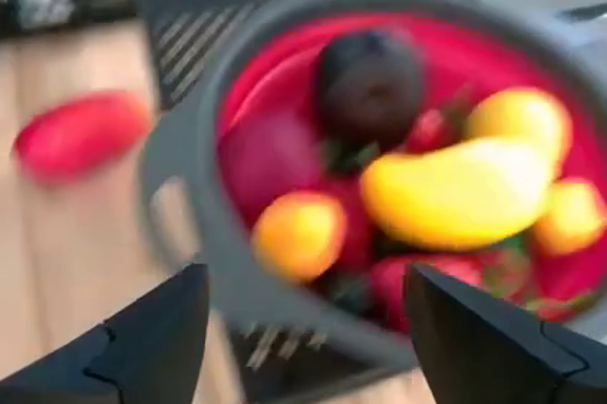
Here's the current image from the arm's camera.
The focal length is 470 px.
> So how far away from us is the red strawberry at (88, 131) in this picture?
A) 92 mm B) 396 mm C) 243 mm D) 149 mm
B
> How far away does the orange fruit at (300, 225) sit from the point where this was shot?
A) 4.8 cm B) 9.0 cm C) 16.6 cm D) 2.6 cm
C
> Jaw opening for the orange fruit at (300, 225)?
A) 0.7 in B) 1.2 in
B
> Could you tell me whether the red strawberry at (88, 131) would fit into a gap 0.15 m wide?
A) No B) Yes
B
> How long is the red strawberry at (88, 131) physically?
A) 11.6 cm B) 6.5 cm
A
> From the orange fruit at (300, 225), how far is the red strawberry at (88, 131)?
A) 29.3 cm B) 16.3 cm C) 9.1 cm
A
